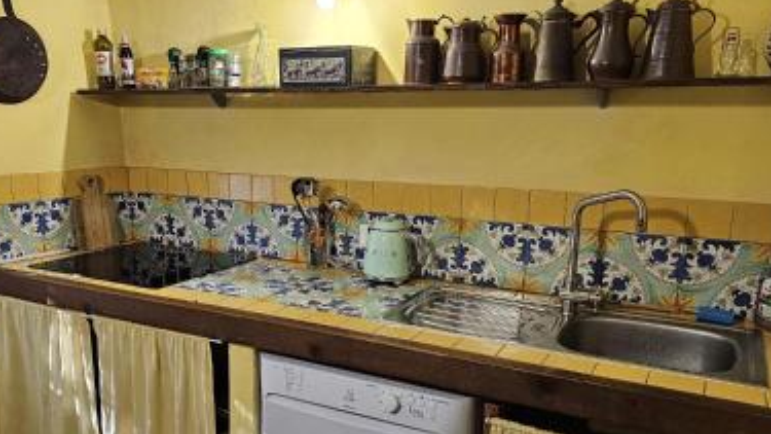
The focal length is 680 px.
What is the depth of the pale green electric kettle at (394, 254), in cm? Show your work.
Opposite edges: (390, 215), (390, 284)
Physical size ≈ 20.8 cm
Size in the image = 284 − 215 = 69 px
Depth = focal length × physical size / size in the image = 680 × 20.8 / 69 = 205.0 cm
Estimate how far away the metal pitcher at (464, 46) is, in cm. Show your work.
Opposite edges: (464, 18), (464, 83)
Physical size ≈ 17.3 cm
Size in the image = 83 − 18 = 65 px
Depth = focal length × physical size / size in the image = 680 × 17.3 / 65 = 181.0 cm
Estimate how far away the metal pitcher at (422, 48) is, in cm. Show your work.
Opposite edges: (424, 17), (421, 85)
Physical size ≈ 19.0 cm
Size in the image = √((424 − 421)² + (85 − 17)²) = 68 px
Depth = focal length × physical size / size in the image = 680 × 19.0 / 68 = 190.0 cm
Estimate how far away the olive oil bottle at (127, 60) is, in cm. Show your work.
Opposite edges: (125, 37), (128, 88)
Physical size ≈ 18.6 cm
Size in the image = √((128 − 125)² + (88 − 37)²) = 51 px
Depth = focal length × physical size / size in the image = 680 × 18.6 / 51 = 248.0 cm
